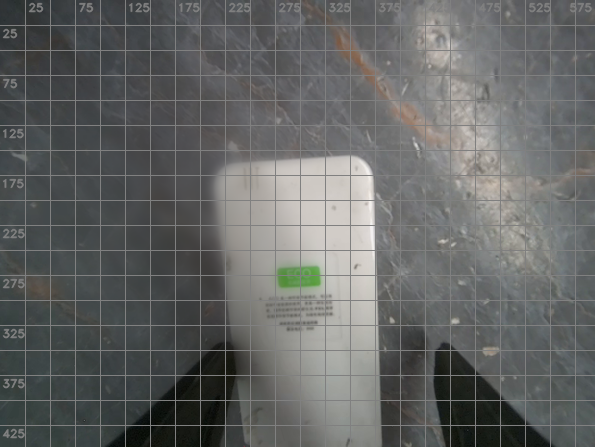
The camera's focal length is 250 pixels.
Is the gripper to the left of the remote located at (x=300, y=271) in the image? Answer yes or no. no
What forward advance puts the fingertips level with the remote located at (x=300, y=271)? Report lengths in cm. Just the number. 1
